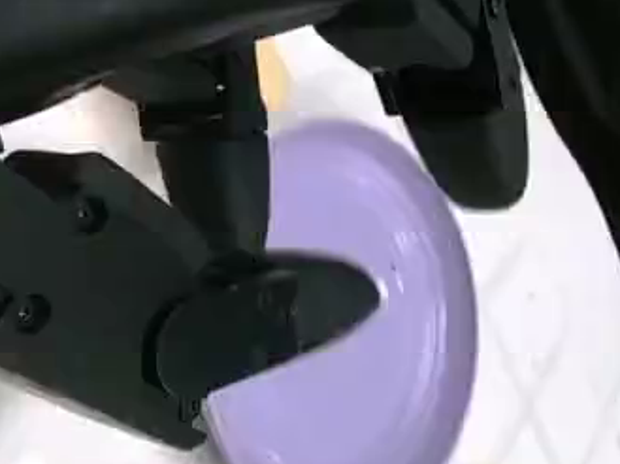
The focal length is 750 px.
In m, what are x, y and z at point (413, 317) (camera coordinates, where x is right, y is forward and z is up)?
(0.060, 0.426, -0.049)

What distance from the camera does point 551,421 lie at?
0.526 metres

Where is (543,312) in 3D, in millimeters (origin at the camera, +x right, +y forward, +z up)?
(173, 540, -60)

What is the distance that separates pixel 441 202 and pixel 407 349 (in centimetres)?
8.7

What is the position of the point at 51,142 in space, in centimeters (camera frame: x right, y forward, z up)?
(-9.9, 29.8, 3.5)

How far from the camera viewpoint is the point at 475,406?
46.6 cm

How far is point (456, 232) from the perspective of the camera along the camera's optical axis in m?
0.435

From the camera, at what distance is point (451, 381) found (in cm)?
41.8

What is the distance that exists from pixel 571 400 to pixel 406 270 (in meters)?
0.216

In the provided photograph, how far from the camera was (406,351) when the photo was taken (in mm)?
417

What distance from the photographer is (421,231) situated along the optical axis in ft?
1.424

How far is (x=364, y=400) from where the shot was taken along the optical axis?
1.281 feet

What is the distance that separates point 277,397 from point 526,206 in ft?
0.911

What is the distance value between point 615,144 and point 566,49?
0.140 meters

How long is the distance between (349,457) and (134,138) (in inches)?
7.30

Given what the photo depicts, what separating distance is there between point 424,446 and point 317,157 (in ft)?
0.535

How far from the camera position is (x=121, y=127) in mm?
320

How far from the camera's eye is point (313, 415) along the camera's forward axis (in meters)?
0.366
